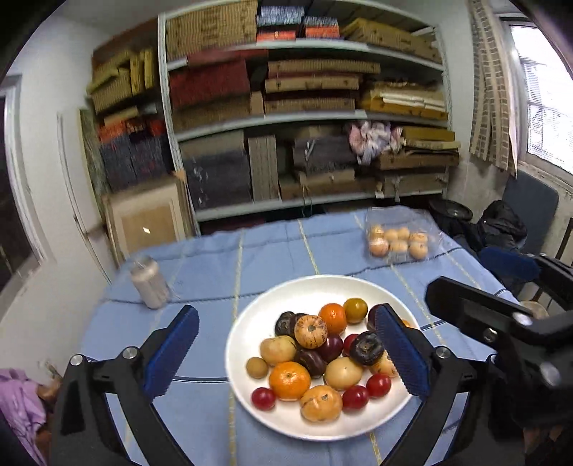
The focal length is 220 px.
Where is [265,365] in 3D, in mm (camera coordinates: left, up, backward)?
(27, -146, -235)

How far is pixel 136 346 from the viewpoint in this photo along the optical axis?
0.931 ft

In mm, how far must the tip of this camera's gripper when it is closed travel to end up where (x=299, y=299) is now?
225

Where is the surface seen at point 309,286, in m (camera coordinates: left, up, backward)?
(-0.036, -0.069, -0.356)

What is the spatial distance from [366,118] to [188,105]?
3.352 ft

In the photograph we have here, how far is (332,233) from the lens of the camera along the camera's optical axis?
54.4 cm

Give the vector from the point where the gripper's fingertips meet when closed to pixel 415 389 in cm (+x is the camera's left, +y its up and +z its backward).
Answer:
(-4.9, -2.1, 7.1)

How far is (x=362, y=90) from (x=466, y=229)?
3.450 ft

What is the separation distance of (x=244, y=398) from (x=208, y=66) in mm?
1284

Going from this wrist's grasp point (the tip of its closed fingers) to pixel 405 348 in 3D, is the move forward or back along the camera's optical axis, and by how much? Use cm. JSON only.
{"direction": "back", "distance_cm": 5.6}

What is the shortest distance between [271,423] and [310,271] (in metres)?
0.30

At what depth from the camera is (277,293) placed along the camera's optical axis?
0.34 m

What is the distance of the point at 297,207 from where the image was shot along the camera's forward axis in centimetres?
138.0

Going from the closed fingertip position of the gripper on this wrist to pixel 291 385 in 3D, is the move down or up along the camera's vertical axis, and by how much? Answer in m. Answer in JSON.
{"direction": "down", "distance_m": 0.114}

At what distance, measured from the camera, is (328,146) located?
1.20 metres

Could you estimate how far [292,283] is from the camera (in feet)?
1.16

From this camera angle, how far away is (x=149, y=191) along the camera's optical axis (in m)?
1.09

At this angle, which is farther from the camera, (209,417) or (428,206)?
(428,206)

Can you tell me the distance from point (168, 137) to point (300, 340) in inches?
51.09

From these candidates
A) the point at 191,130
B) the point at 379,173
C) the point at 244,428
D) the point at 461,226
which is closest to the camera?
the point at 244,428

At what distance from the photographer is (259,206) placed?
52.34 inches

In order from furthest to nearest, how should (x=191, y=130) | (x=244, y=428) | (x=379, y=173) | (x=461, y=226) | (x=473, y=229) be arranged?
1. (x=379, y=173)
2. (x=191, y=130)
3. (x=461, y=226)
4. (x=473, y=229)
5. (x=244, y=428)

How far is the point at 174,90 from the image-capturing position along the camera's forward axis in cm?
83.9

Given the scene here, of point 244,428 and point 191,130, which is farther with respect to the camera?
point 191,130

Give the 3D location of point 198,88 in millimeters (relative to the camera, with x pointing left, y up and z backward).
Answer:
(457, 798, -858)

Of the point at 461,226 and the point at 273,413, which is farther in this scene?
the point at 461,226

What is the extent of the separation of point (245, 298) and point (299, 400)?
214 millimetres
